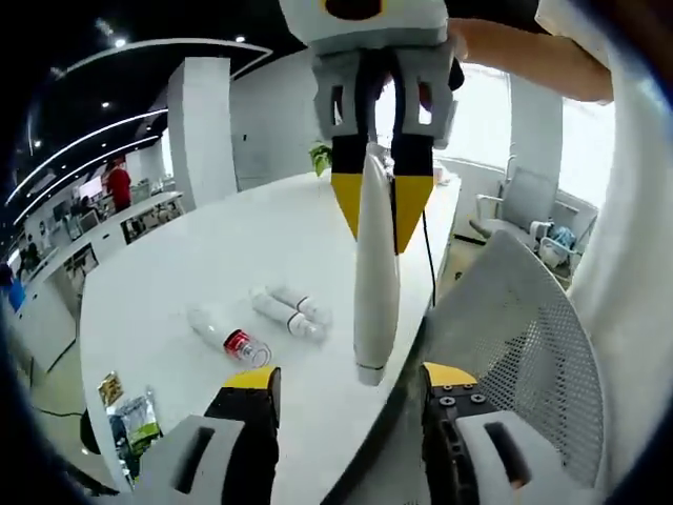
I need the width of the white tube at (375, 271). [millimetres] 23 millimetres
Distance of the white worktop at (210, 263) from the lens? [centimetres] 47.5 centimetres
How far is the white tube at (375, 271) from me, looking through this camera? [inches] 4.8 inches
